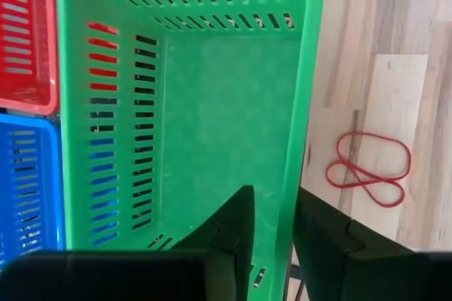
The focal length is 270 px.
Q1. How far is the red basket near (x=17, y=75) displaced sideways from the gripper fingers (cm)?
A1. 17.9 left

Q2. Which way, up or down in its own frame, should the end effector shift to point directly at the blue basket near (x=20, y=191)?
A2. down

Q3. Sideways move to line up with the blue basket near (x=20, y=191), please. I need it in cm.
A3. 19.3 left

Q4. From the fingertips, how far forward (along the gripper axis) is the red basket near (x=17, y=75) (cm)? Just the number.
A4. 10.7

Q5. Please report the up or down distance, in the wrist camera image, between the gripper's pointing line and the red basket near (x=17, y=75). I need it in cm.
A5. 4.2 up

